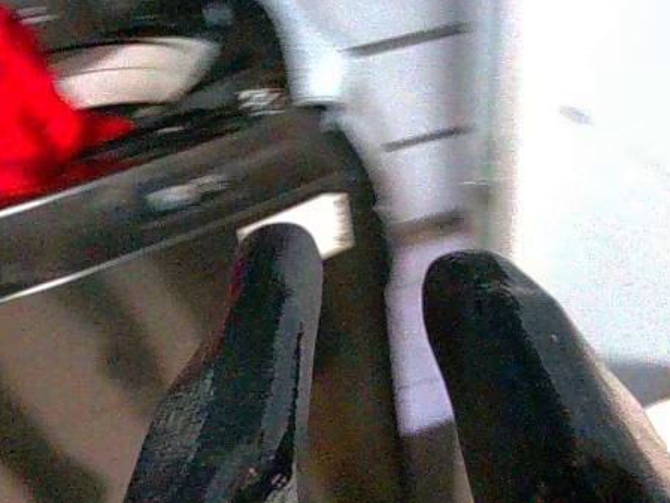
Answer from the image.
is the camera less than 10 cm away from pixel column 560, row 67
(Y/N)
N

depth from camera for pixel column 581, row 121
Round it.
around 26 cm

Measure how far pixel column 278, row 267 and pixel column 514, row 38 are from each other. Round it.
around 22 cm

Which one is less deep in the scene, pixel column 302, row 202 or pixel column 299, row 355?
pixel column 299, row 355

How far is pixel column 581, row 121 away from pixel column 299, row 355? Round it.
around 23 cm

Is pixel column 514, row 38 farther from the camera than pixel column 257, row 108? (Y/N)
N

